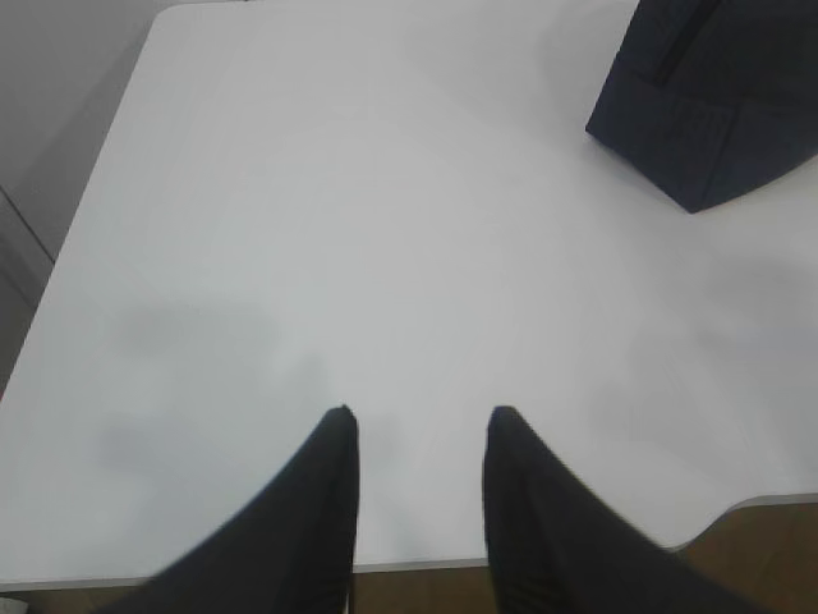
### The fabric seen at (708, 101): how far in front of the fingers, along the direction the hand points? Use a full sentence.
To be level with the fabric seen at (708, 101), the gripper must still advance 348 millimetres.

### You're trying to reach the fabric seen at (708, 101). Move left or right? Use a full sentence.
Aligning the TCP with the fabric seen at (708, 101) requires a shift to the right.

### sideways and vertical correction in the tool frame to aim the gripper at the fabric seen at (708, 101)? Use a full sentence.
The alignment correction needed for the fabric seen at (708, 101) in the gripper's own frame is 198 millimetres right and 38 millimetres up.

